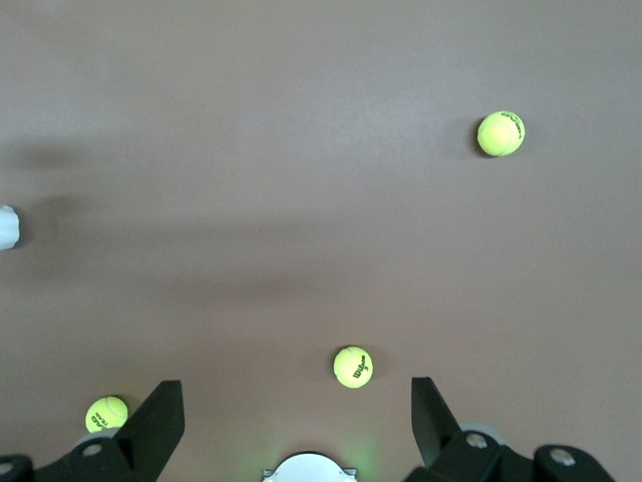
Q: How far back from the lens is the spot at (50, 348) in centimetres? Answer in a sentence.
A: The depth is 71.7 centimetres.
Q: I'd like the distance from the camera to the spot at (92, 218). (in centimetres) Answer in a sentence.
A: It's roughly 66.3 centimetres from the lens.
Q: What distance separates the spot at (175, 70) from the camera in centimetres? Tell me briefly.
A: About 61.0 centimetres.
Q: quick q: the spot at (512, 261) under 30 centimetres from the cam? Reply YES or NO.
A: NO
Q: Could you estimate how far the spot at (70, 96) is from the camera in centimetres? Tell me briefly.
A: About 62.1 centimetres.
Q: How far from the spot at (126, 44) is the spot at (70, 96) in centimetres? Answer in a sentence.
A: I get 12.6 centimetres.
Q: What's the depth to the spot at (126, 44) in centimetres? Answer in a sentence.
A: The depth is 60.3 centimetres.
